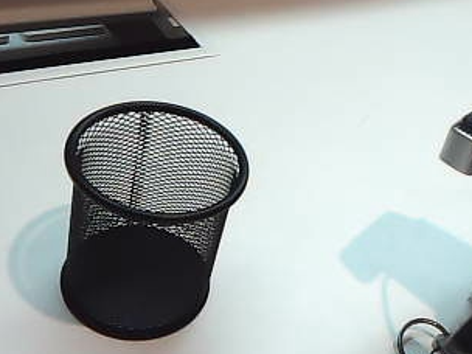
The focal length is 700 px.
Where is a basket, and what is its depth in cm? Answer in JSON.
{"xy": [151, 218], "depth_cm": 32.6}
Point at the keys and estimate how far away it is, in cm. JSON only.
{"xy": [424, 347], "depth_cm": 43.4}
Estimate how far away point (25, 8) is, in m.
0.60
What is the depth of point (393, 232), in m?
0.51
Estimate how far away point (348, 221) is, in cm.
50.5
